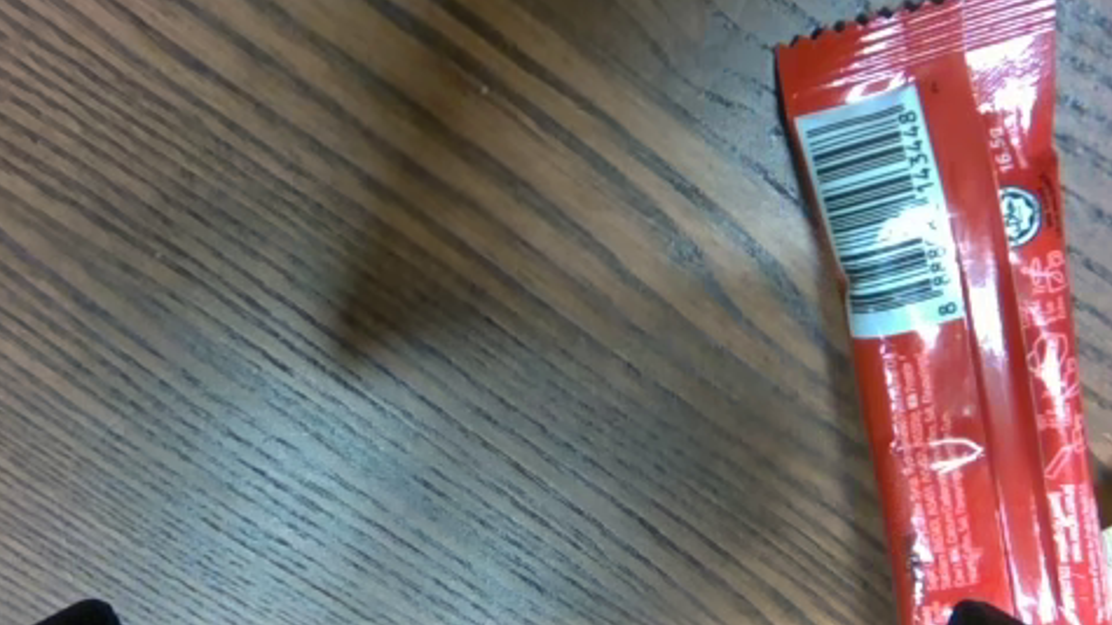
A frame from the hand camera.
If a curtain were drawn across the photo starting from the left edge, would the red stick packet near (921, 92) be hidden before the centre is? Return JSON.
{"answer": "no"}

Poking the white barcode so it moves toward the image's vertical centre line: right or left side? Return JSON.
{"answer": "right"}

